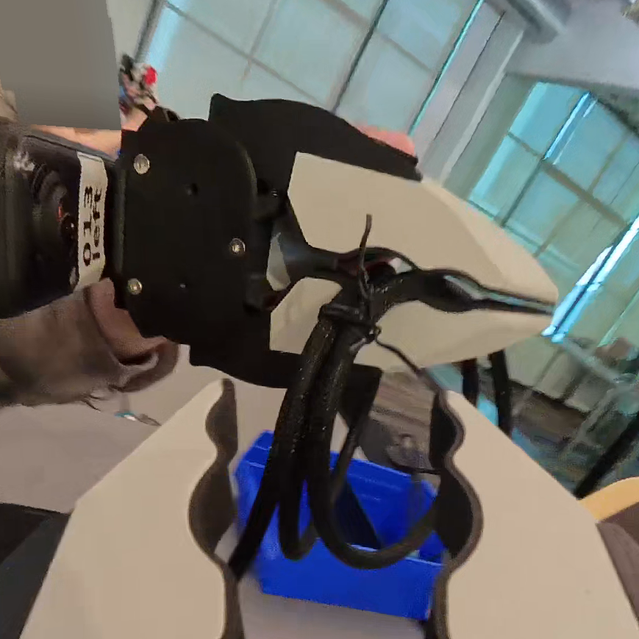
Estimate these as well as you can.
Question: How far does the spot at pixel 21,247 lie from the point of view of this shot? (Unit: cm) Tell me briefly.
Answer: I'd estimate 14.3 cm.

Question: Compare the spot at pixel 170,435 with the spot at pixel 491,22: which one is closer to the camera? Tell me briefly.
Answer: Closer: the spot at pixel 170,435

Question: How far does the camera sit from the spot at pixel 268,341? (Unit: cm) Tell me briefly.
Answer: Roughly 21.1 cm from the viewpoint.

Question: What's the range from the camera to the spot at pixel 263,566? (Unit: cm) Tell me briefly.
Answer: Depth: 60.3 cm.

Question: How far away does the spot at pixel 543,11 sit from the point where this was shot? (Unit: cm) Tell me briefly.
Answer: Close to 494.4 cm.

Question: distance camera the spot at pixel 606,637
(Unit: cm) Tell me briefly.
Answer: Around 6.5 cm.

